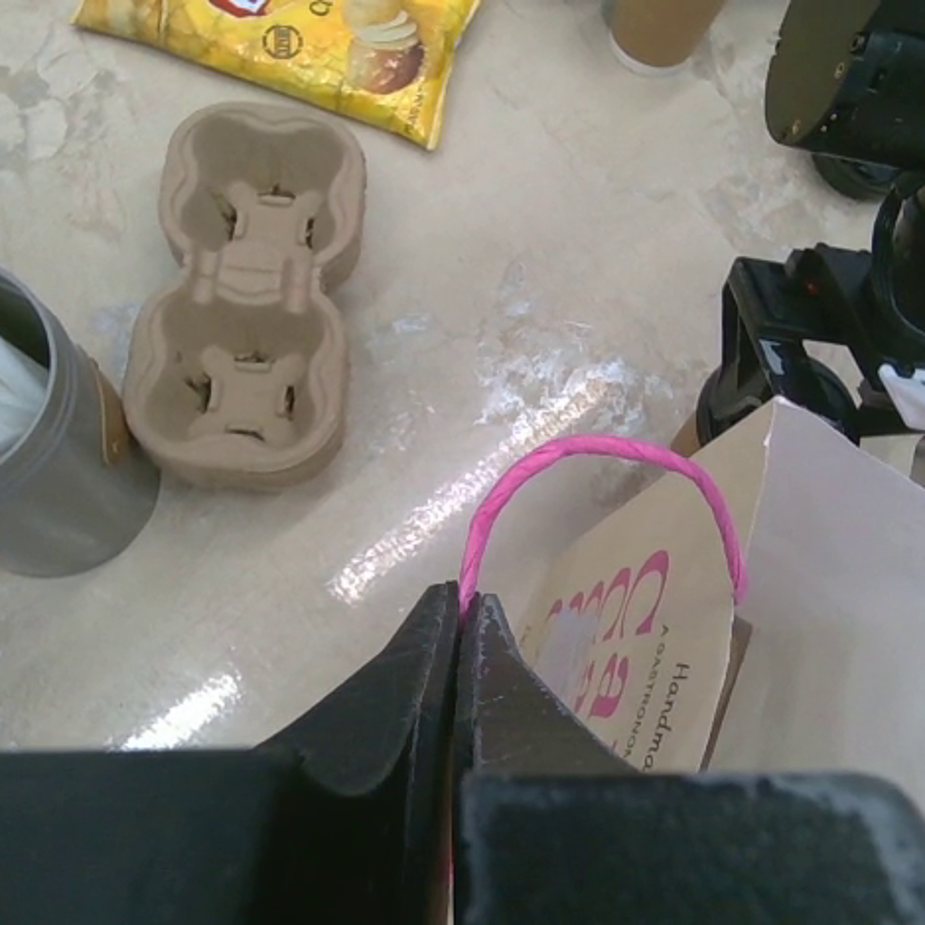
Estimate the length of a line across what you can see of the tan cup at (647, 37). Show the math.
Actual span ~ 6.3 cm
Edges: (612, 37), (701, 37)
Span in the image = 701 - 612 = 89 px
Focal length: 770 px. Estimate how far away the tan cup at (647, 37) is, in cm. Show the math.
Depth = focal length * actual span / span in the image = 770 * 6.3 / 89 = 54.5 cm
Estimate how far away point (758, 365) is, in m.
0.342
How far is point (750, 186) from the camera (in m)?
0.556
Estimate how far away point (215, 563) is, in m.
0.424
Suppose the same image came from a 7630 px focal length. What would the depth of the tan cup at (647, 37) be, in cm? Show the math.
Depth = focal length * actual span / span in the image = 7630 * 6.3 / 89 = 540.1 cm
